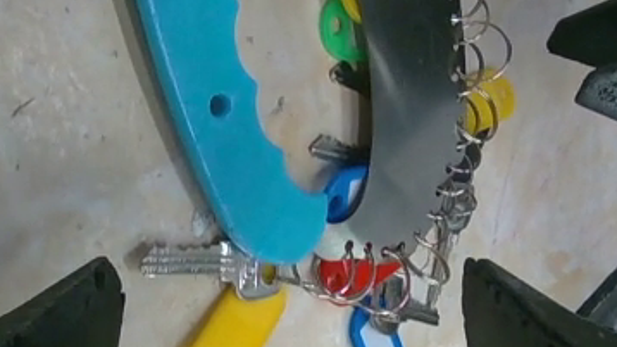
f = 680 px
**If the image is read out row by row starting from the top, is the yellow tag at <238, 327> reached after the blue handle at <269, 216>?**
Yes

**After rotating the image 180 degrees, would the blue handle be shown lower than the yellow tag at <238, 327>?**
Yes

